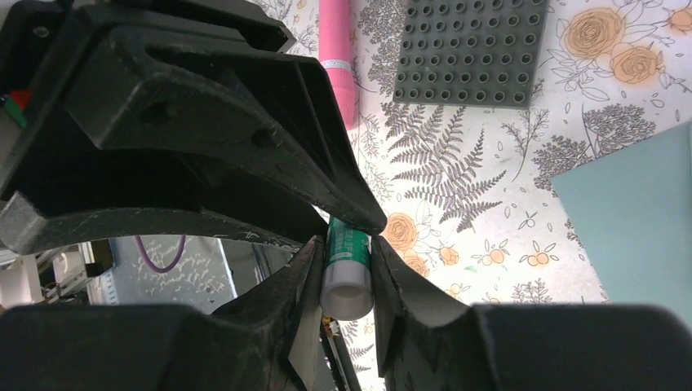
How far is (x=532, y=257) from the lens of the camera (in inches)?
12.00

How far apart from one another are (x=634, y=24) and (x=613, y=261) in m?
0.18

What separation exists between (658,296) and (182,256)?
589 millimetres

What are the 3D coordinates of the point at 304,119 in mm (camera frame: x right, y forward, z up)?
(-17, 136, 31)

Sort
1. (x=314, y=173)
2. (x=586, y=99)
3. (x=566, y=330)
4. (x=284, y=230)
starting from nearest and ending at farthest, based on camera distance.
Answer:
(x=566, y=330) < (x=314, y=173) < (x=284, y=230) < (x=586, y=99)

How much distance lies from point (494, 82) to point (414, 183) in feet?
0.39

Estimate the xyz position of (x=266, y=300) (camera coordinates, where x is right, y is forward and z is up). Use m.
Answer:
(-0.019, 0.080, -0.023)

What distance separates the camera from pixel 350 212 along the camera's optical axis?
0.462ft

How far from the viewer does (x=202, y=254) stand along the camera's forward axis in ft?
1.77

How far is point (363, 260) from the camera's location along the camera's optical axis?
136mm

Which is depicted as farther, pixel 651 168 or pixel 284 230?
pixel 651 168

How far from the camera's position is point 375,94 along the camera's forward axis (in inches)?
15.06

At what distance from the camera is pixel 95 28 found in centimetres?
6.5

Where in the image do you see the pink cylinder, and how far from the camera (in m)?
(336, 49), 0.369 m

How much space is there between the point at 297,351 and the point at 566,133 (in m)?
0.30

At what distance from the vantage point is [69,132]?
0.271ft

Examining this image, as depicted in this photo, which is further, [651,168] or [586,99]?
[586,99]

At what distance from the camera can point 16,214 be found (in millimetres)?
86
